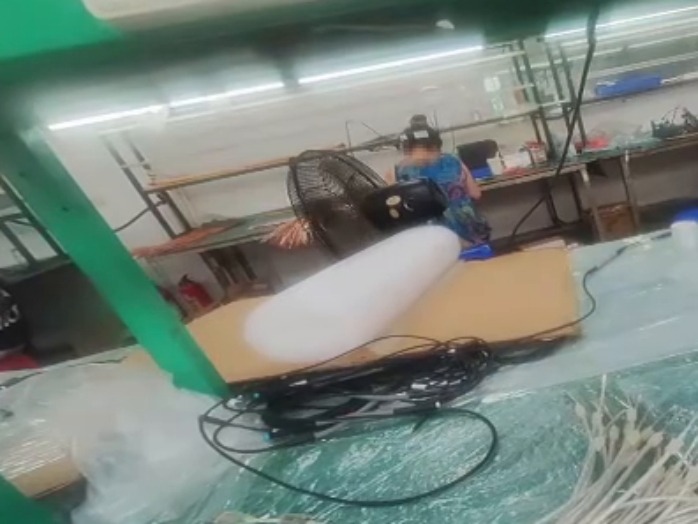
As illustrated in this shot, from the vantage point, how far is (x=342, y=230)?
1.40m

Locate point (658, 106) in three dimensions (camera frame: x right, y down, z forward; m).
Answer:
(1.845, -1.270, 3.053)

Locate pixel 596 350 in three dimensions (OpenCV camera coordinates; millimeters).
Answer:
(304, 147, 624)

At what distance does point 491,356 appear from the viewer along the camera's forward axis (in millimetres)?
682

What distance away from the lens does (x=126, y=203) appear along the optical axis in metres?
3.94

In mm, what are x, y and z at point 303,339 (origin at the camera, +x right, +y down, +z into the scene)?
(-55, 147, 826)

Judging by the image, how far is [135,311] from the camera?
77.9cm

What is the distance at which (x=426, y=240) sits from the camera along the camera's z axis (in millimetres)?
1091

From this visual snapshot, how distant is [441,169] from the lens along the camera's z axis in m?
2.57

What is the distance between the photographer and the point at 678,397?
1.536ft

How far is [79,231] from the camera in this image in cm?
75.4

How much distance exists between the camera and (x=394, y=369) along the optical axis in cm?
72.6
